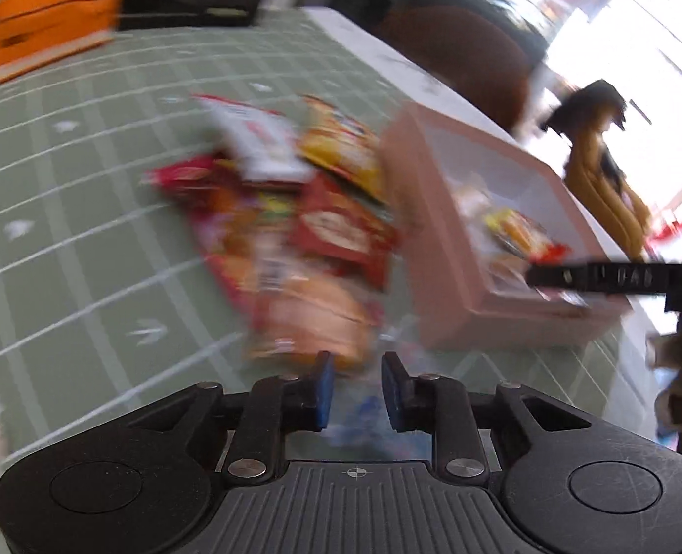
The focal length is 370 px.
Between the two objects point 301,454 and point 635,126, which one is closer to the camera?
point 301,454

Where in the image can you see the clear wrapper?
(359,414)

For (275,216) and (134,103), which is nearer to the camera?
(275,216)

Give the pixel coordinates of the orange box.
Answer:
(48,24)

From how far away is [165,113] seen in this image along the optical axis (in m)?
0.264

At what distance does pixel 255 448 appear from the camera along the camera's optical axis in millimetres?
68

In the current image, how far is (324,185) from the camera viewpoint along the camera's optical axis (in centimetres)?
25.0

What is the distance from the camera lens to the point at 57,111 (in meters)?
0.218

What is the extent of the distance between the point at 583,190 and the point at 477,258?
190.3cm

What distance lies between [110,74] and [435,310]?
0.358 m

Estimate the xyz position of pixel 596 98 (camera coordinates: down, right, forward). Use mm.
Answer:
(-933, 1324, 1419)

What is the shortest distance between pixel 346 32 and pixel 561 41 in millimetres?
1774

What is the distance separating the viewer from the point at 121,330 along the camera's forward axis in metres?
0.164

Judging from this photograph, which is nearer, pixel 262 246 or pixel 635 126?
pixel 262 246

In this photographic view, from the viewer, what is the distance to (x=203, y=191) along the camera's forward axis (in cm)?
21.1

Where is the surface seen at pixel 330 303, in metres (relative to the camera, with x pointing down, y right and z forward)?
(0.014, -0.006, 0.193)

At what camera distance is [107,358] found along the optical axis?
0.153 metres

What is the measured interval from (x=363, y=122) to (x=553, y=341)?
11.26 inches

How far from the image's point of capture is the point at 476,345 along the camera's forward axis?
240 millimetres
